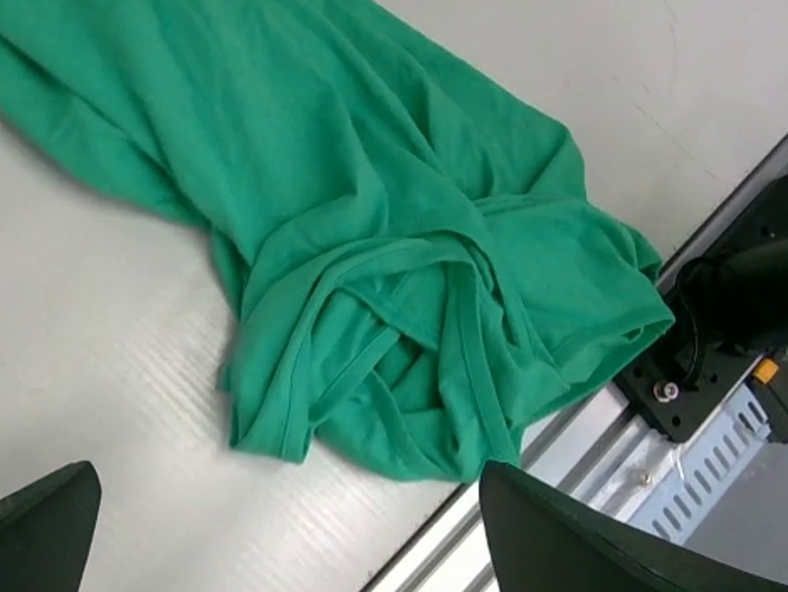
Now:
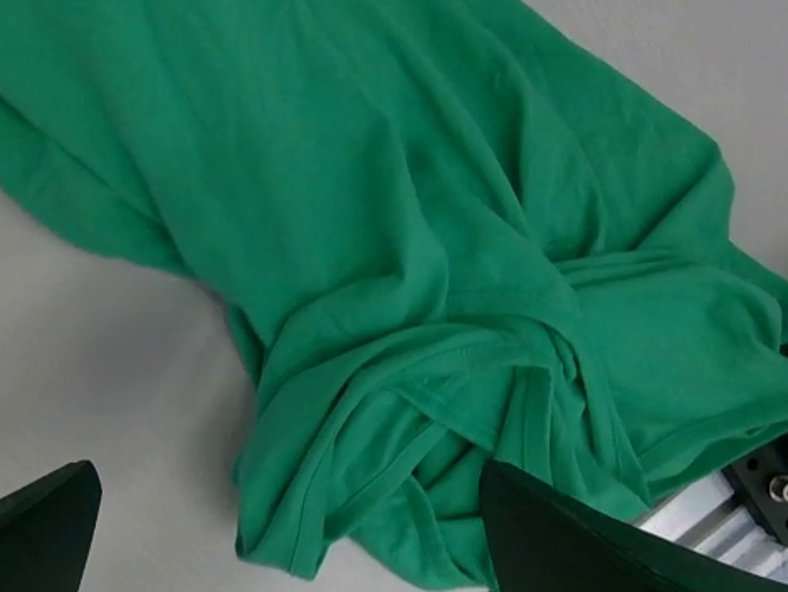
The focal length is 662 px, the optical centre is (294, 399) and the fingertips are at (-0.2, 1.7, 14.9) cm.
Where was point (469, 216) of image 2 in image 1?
[399, 161]
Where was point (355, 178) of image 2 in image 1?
[311, 129]
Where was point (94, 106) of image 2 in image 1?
[110, 69]
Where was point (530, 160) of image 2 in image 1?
[437, 125]
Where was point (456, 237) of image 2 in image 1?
[390, 177]
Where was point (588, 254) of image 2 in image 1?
[489, 195]
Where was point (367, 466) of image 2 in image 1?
[338, 359]
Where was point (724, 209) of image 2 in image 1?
[579, 175]
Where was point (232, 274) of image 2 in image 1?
[222, 199]
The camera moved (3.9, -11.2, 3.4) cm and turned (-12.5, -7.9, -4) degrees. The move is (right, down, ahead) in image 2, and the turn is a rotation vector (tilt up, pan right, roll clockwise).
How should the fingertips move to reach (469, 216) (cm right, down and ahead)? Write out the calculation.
Same point in image 1: (399, 161)
Lens distortion: small
With the camera's turn undone = (399, 161) rotated by (12.5, 7.9, 4) degrees = (538, -19)
Parallax in y = -19 - 216 = -235 px
Pixels from centre = -19 - 399 = -418 px
Depth = (focal length * move down - pixels from centre * move ahead) / parallax = (662 * (-11.2) - (-418) * 3.4) / (-235) = (-7414.4 - (-1421.2)) / (-235) = -5993.2 / (-235) = 25.5 cm
Right of the camera = (x - centre x) * depth / focal length = (469 - 294) * 25.5 / 662 = 6.7 cm
Down from the camera = (y - centre y) * depth / focal length = (216 - 399) * 25.5 / 662 = -7.0 cm
Offset = (right, down, depth) - fingertips = (6.7, -7.0, 25.5) - (-0.2, 1.7, 14.9) = (6.9, -8.7, 10.6) cm
Between the fingers? no
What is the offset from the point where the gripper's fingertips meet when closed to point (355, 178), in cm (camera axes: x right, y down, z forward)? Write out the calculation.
Same point in image 1: (311, 129)
Lens distortion: small
With the camera's turn undone = (311, 129) rotated by (12.5, 7.9, 4) degrees = (439, -60)
Parallax in y = -60 - 178 = -238 px
Pixels from centre = -60 - 399 = -459 px
Depth = (focal length * move down - pixels from centre * move ahead) / parallax = (662 * (-11.2) - (-459) * 3.4) / (-238) = (-7414.4 - (-1560.6)) / (-238) = -5853.8 / (-238) = 24.6 cm
Right of the camera = (x - centre x) * depth / focal length = (355 - 294) * 24.6 / 662 = 2.3 cm
Down from the camera = (y - centre y) * depth / focal length = (178 - 399) * 24.6 / 662 = -8.2 cm
Offset = (right, down, depth) - fingertips = (2.3, -8.2, 24.6) - (-0.2, 1.7, 14.9) = (2.5, -9.9, 9.7) cm
Between the fingers? no
